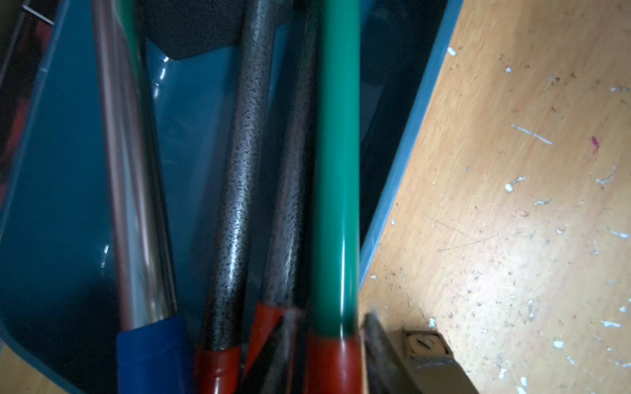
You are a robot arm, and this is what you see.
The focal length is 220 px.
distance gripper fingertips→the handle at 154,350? Looks like 71 millimeters.
